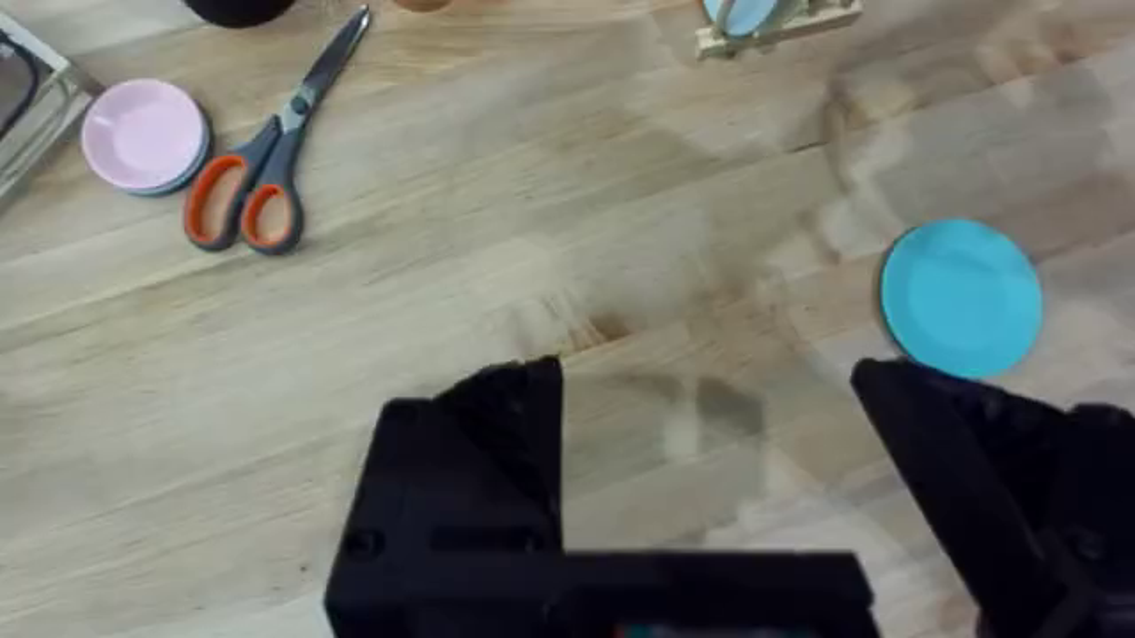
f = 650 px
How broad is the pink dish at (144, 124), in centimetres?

I'd estimate 8.3 centimetres.

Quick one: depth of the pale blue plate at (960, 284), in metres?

The depth is 0.460 metres.

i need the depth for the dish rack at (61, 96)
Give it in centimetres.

Its depth is about 44.5 centimetres.

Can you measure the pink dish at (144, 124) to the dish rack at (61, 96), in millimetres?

Just about 60 millimetres.

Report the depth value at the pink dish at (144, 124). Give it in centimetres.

Its depth is about 44.7 centimetres.

